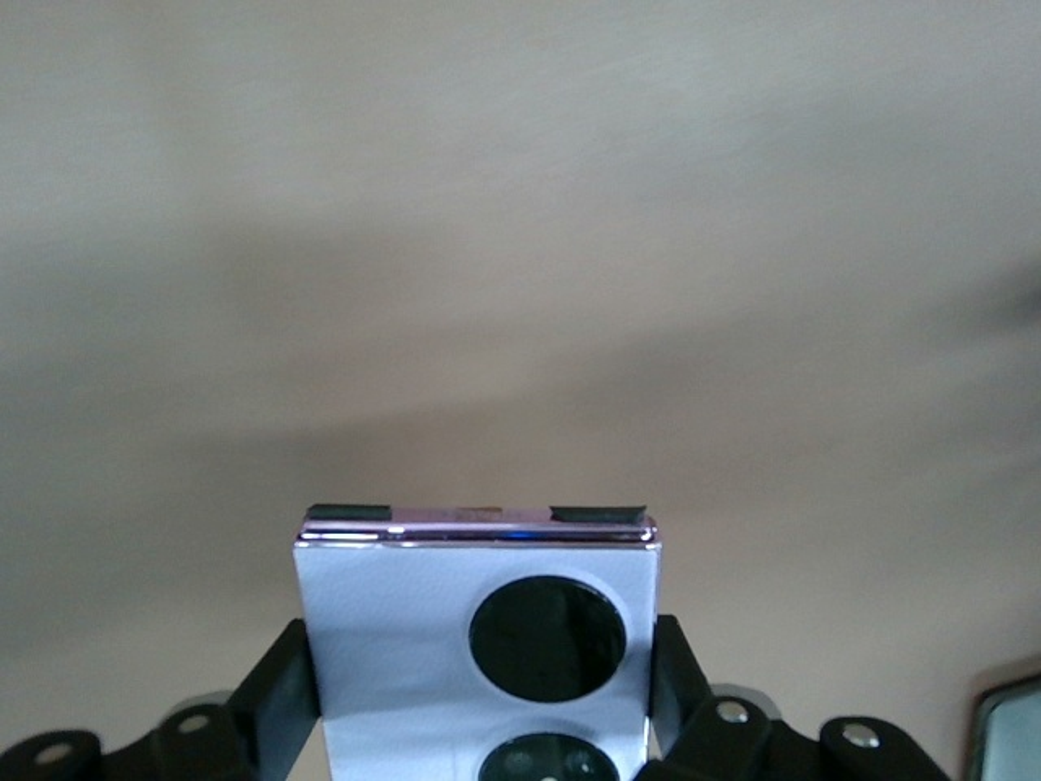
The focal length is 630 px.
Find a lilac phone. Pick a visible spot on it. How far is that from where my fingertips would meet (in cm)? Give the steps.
Where the fingertips would meet: at (486, 636), depth ≈ 16.4 cm
Lilac phone: at (477, 645), depth ≈ 13.1 cm
Ahead = object depth - fingertip depth = 13.1 - 16.4 = -3.3 cm
Right of the fingertips ≈ 0.0 cm
Down from the fingertips ≈ -1.1 cm
Straight-line distance = sqrt(ahead^2 + right^2 + down^2) = sqrt((-3.3)^2 + 0.0^2 + (-1.1)^2) = 3.5 cm
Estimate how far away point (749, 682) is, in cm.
34.6
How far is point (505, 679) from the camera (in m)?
0.133
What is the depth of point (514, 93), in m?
0.226
